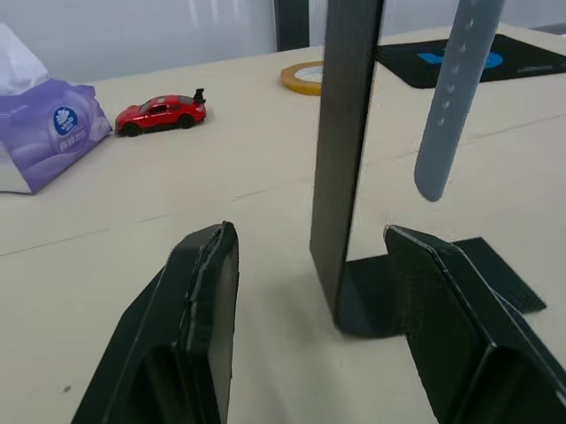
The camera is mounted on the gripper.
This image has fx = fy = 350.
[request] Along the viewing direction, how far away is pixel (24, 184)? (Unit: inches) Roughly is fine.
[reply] About 11 inches
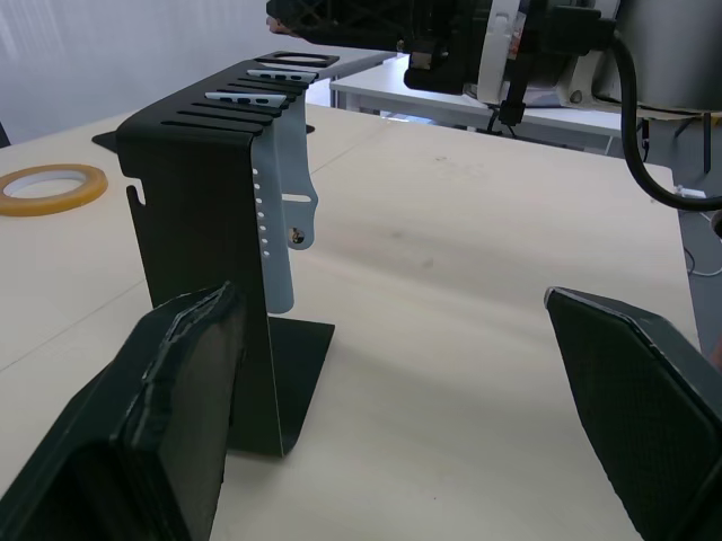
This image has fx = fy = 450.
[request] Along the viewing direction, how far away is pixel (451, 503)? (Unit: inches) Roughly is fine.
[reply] About 8 inches
